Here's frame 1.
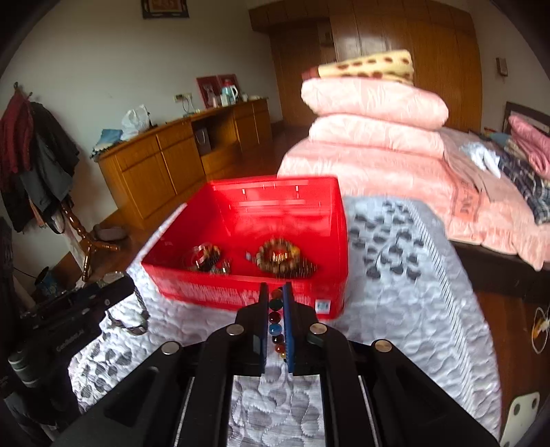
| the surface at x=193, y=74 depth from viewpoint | 183.6 cm |
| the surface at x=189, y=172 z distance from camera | 171.0 cm |
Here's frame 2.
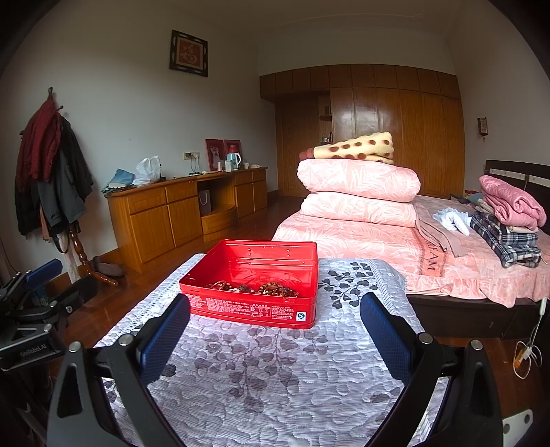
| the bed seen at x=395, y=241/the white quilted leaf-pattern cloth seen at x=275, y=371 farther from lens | the bed |
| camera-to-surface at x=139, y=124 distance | 161.0 cm |
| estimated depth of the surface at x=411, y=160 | 270.9 cm |
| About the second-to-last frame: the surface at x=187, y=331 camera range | 22.1 cm |
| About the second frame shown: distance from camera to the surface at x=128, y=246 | 148.2 cm |
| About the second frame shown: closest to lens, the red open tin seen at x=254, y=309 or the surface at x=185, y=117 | the red open tin seen at x=254, y=309 |
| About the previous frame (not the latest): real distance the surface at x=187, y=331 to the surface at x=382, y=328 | 22.5 cm |
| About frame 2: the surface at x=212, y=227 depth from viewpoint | 216.6 cm |
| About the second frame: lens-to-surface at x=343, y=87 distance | 276.5 cm |
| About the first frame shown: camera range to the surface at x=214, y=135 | 213.5 cm |
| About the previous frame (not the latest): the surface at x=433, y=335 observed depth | 16.5 cm |
